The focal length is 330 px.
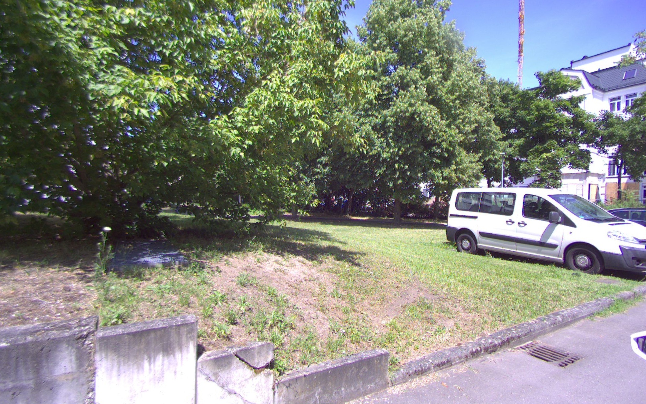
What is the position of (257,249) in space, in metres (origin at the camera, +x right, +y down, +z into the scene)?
(-1.02, 0.65, 4.98)

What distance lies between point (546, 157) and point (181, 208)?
23408mm

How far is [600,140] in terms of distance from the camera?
64.8ft

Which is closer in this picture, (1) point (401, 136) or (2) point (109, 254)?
(2) point (109, 254)

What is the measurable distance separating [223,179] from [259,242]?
1575 millimetres

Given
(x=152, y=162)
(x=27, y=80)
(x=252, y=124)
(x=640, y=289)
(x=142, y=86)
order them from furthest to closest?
1. (x=640, y=289)
2. (x=252, y=124)
3. (x=152, y=162)
4. (x=27, y=80)
5. (x=142, y=86)

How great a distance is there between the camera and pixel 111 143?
4.19 m

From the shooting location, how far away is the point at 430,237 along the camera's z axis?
38.9 ft

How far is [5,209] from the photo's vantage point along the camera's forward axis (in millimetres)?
3178

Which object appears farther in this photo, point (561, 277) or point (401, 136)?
point (401, 136)

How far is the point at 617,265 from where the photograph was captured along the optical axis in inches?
262

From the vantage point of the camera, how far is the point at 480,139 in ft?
76.4

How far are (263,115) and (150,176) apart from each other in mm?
1731

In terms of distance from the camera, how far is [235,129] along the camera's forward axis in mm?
4761

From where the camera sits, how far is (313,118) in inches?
181

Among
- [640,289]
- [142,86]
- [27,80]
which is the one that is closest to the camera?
[142,86]

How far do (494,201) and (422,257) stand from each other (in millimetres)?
5126

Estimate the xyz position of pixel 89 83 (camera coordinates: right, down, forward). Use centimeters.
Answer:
(-229, -113, 322)

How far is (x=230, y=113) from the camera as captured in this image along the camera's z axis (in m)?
4.29

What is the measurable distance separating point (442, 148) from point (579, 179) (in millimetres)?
41877

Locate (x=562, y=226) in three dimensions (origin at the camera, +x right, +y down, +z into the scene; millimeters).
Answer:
(5324, 467, 7433)

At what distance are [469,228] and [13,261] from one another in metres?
9.60

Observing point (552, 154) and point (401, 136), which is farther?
point (552, 154)
